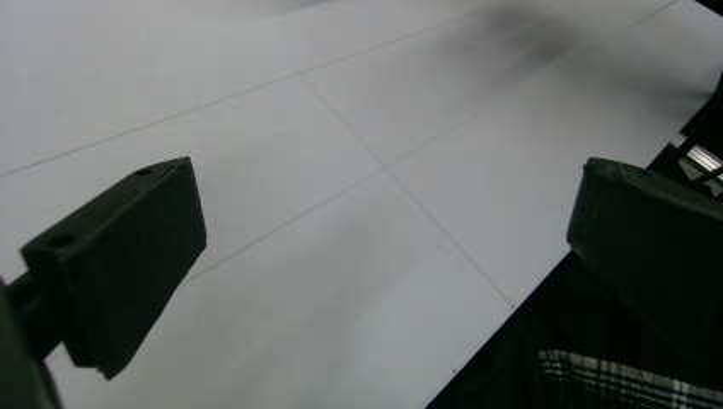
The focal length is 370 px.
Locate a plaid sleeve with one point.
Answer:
[614, 384]

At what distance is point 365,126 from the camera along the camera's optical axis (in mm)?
242

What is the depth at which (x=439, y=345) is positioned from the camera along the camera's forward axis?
177 millimetres

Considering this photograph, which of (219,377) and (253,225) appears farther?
(253,225)

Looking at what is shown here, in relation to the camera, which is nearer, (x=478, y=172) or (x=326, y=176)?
(x=326, y=176)

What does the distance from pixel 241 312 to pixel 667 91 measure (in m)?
0.43

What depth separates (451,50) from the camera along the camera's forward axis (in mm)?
310

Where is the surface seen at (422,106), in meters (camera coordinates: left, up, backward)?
(-0.043, 0.070, -0.265)

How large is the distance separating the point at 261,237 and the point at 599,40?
0.40 metres

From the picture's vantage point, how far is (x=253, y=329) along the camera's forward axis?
0.16 meters

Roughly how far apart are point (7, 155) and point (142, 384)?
0.435 feet

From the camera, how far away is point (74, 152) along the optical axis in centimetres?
18.7

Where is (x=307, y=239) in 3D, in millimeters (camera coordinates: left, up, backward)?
(28, -18, -191)

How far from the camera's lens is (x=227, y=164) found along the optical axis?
0.670ft

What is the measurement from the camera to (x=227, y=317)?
163mm

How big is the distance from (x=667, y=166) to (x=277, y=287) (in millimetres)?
320

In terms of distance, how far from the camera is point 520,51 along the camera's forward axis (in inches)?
13.07

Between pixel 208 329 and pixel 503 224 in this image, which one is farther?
pixel 503 224
